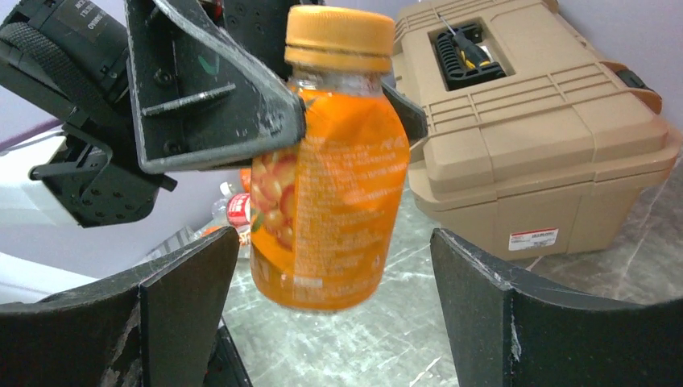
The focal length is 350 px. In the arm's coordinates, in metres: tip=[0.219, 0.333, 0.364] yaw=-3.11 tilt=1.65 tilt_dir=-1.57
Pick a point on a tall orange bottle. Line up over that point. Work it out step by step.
Tall orange bottle: pixel (328, 181)
Spot straight below the gripper: (334, 235)
Error right in the image ≈ 0.011 m
Error up in the image ≈ -0.005 m, after correcting for the viewing angle (in raw pixels, the point is above the landing spot)
Image right, in the arm's axes = (cos(yaw), sin(yaw)) = (cos(-3.11), sin(-3.11)) = (-1.000, -0.032)
Image up, in the arm's axes = (-sin(yaw), cos(yaw)) = (0.032, -1.000)
Move = error right × image right + error up × image up = 0.011 × (-1.000, -0.032) + (-0.005) × (0.032, -1.000) = (-0.011, 0.005) m
New position = tip + move = (0.219, 0.333) + (-0.011, 0.005) = (0.208, 0.338) m
Length of the move = √((-0.011)² + 0.005²) = 0.012 m
Lined up to begin with (within 0.02 m)? 0.012 < 0.02, so yes
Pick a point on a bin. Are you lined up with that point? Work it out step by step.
Bin: pixel (541, 153)
Spot straight below the gripper: (334, 235)
Error right in the image ≈ 0.147 m
Error up in the image ≈ 0.160 m
Image right, in the arm's axes = (cos(yaw), sin(yaw)) = (cos(-3.11), sin(-3.11)) = (-1.000, -0.032)
Image up, in the arm's axes = (-sin(yaw), cos(yaw)) = (0.032, -1.000)
Move = error right × image right + error up × image up = 0.147 × (-1.000, -0.032) + 0.160 × (0.032, -1.000) = (-0.142, -0.165) m
New position = tip + move = (0.219, 0.333) + (-0.142, -0.165) = (0.077, 0.168) m
Length of the move = √((-0.142)² + (-0.165)²) = 0.218 m
Lined up (within 0.02 m)? 0.218 ≥ 0.02, so no
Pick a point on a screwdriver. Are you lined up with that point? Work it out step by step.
Screwdriver: pixel (473, 54)
Spot straight below the gripper: (334, 235)
Error right in the image ≈ 0.131 m
Error up in the image ≈ 0.340 m
Image right, in the arm's axes = (cos(yaw), sin(yaw)) = (cos(-3.11), sin(-3.11)) = (-1.000, -0.032)
Image up, in the arm's axes = (-sin(yaw), cos(yaw)) = (0.032, -1.000)
Move = error right × image right + error up × image up = 0.131 × (-1.000, -0.032) + 0.340 × (0.032, -1.000) = (-0.120, -0.344) m
New position = tip + move = (0.219, 0.333) + (-0.120, -0.344) = (0.099, -0.011) m
Length of the move = √((-0.120)² + (-0.344)²) = 0.364 m
Lined up (within 0.02 m)? 0.364 ≥ 0.02, so no
